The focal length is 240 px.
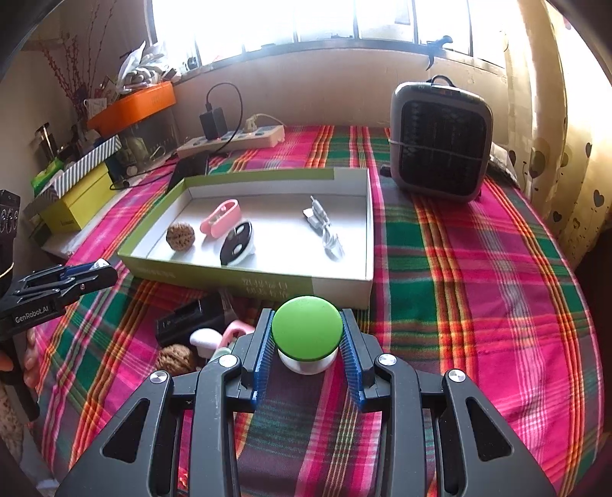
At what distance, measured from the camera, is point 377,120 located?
18.63 inches

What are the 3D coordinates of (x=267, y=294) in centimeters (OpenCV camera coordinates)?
(-2.7, 2.8, 16.8)

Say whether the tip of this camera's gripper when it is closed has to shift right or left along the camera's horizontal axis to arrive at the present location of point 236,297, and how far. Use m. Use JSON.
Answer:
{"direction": "left", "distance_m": 0.055}

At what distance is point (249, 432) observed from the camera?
109mm

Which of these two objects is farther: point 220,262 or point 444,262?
point 220,262

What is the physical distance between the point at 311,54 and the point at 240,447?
0.647 metres

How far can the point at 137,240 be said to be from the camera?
0.213 meters

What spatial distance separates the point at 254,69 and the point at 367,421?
0.665 m

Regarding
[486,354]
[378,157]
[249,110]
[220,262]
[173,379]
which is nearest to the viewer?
[173,379]

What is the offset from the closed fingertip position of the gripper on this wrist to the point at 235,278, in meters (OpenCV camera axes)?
(-0.050, -0.021, 0.032)

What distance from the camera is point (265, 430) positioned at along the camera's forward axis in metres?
0.110

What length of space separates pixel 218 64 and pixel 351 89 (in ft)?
1.165

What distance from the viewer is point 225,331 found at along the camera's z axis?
0.457ft

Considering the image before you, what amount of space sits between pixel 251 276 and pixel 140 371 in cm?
12.6

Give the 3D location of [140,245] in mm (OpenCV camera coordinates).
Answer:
(-184, -12, 219)

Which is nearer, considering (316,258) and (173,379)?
(173,379)

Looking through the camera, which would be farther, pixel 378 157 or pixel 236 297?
pixel 378 157

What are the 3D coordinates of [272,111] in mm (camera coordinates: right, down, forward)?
(-82, -367, 508)

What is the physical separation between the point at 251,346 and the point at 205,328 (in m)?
0.074

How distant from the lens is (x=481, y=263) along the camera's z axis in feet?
0.566

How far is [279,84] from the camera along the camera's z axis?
1.495 ft

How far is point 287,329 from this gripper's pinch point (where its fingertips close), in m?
0.026

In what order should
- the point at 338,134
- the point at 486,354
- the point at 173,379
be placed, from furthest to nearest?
the point at 338,134 > the point at 486,354 > the point at 173,379

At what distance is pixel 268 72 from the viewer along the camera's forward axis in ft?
1.437

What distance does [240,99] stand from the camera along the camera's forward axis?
49.7cm

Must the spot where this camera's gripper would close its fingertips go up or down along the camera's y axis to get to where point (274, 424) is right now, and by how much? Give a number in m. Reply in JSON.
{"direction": "down", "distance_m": 0.063}

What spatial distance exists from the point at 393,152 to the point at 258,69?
1.477ft
